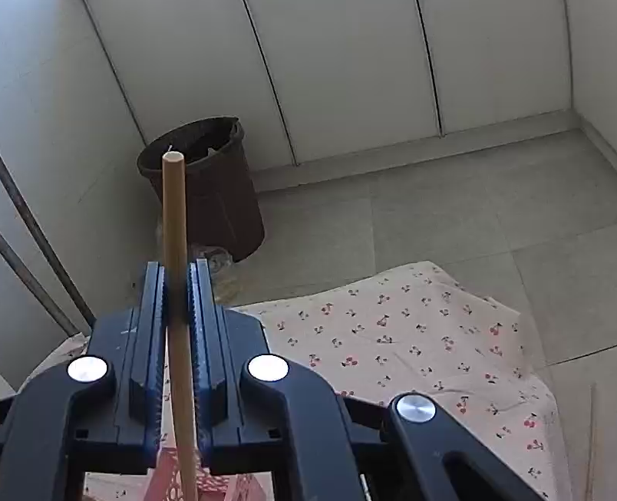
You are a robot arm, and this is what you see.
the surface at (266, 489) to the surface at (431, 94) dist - 99.4 cm
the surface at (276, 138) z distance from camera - 122.2 cm
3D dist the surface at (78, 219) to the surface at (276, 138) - 55.6 cm
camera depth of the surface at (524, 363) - 52.2 cm
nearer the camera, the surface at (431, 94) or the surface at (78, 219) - The surface at (78, 219)
